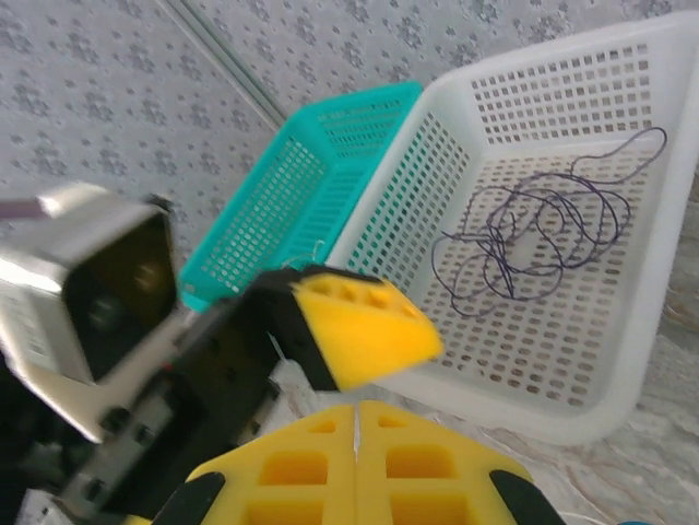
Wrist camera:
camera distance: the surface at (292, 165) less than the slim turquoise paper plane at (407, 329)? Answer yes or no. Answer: slim turquoise paper plane not visible
Point to the white basket, then give the depth in inches. Answer: (611, 98), 16 inches
